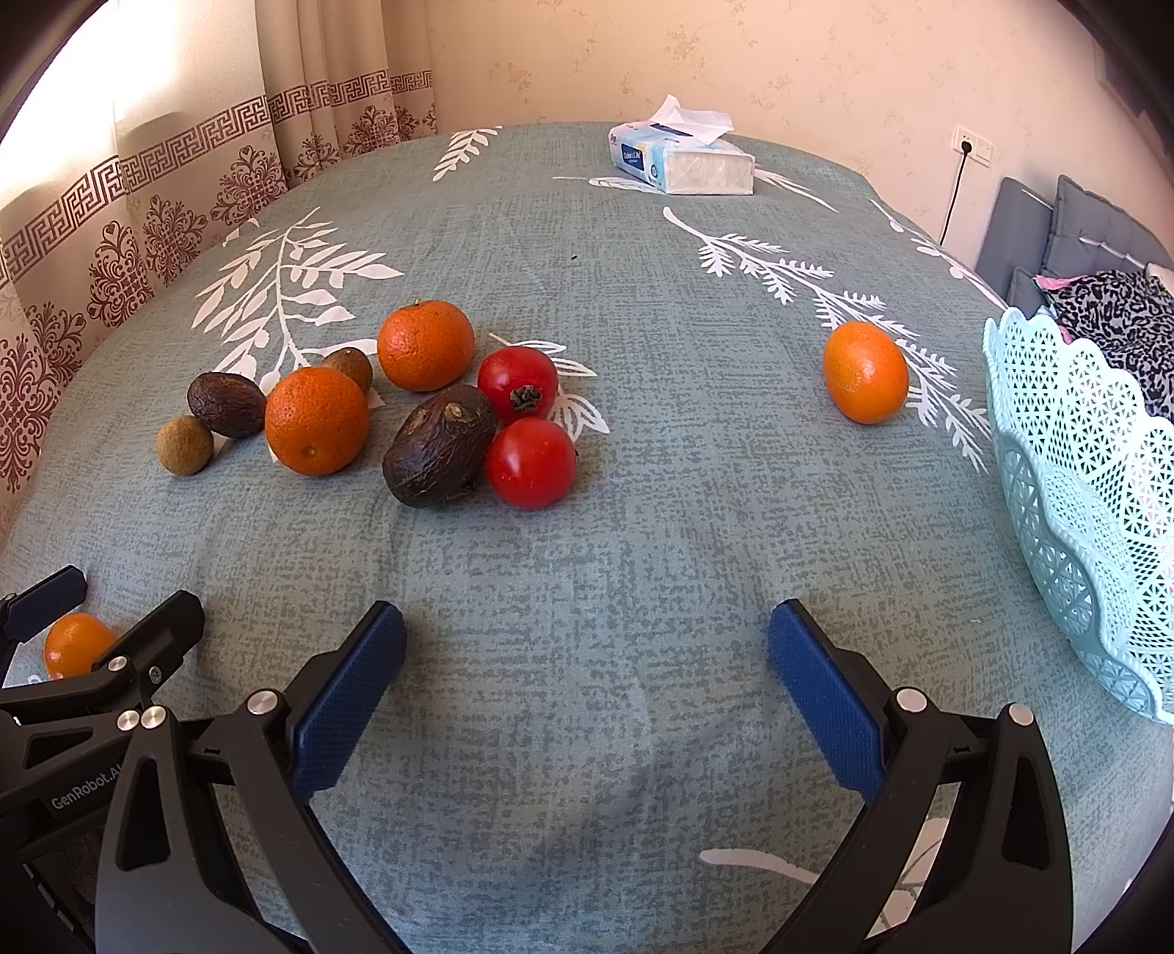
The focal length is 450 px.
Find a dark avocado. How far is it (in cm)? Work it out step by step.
Location: (439, 455)
Edge pixels: (408, 506), (476, 388)
Apparent span = sqrt((476 - 408)**2 + (506 - 388)**2) = 136 px
Physical span ~ 4.0 cm
Distance = focal length * physical span / apparent span = 450 * 4.0 / 136 = 13.2 cm
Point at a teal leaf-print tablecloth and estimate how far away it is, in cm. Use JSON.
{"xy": [661, 293], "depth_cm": 21.4}
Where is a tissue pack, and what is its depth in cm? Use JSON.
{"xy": [683, 161], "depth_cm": 29.3}
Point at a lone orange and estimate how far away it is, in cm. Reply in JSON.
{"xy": [866, 373], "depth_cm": 14.0}
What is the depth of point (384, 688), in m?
0.092
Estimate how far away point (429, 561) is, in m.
0.123
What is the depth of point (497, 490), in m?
0.129
